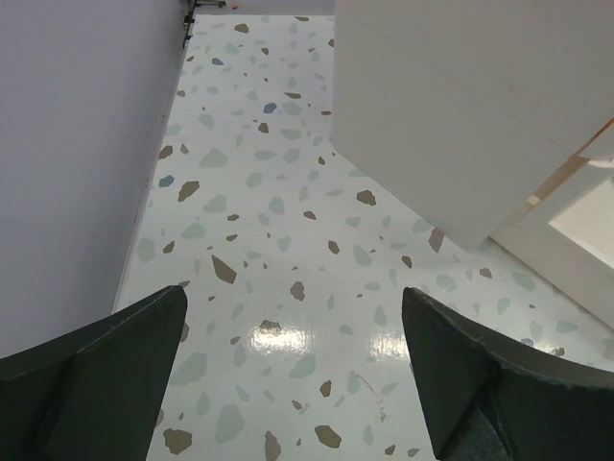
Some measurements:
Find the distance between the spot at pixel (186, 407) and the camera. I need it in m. about 0.29 meters
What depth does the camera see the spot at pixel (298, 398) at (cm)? about 29 centimeters
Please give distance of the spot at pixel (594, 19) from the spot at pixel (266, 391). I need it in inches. about 11 inches
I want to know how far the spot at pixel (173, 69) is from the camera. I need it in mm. about 448 millimeters
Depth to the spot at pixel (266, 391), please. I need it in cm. about 29 centimeters
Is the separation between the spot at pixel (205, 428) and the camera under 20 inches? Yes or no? yes
